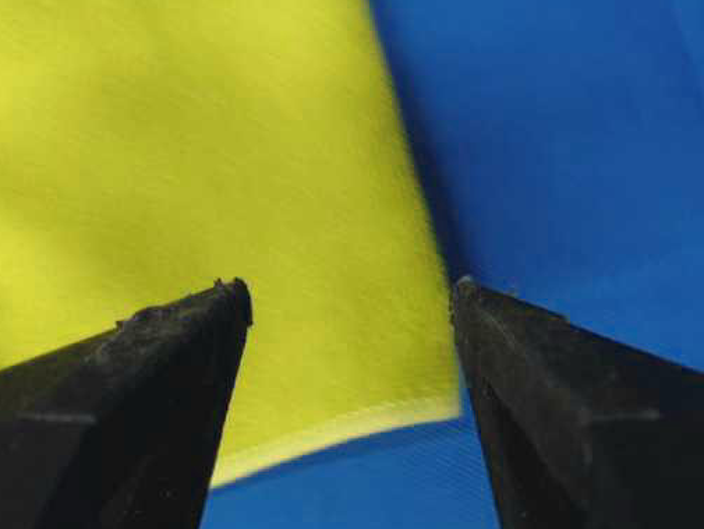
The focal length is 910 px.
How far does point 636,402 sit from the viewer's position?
9.2 centimetres

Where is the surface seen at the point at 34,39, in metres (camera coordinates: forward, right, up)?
(0.258, -0.090, 0.064)

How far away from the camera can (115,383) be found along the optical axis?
0.10m

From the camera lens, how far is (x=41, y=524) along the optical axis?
7.7 centimetres

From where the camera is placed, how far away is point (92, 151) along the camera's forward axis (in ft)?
0.81

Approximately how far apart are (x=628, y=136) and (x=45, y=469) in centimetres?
21.9

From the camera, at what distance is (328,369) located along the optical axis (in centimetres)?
23.5

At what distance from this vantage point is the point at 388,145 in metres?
0.25

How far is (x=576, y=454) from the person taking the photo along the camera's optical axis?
0.317 ft

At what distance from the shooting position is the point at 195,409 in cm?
12.5

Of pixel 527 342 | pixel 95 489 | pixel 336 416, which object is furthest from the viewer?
pixel 336 416

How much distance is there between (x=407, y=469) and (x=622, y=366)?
0.15m

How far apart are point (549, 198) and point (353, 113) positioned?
0.06 m

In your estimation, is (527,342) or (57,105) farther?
(57,105)

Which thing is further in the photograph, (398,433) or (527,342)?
(398,433)

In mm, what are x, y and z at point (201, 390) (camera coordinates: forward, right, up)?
(125, -21, -17)

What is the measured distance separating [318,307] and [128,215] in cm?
5.6

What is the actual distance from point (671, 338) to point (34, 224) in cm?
17.6

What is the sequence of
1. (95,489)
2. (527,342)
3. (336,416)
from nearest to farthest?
(95,489) → (527,342) → (336,416)

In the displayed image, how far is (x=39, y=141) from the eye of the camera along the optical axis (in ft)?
0.82

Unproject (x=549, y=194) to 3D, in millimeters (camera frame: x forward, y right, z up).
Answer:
(257, 56, 20)

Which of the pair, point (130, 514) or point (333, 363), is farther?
point (333, 363)

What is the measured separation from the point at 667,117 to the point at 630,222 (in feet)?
0.11
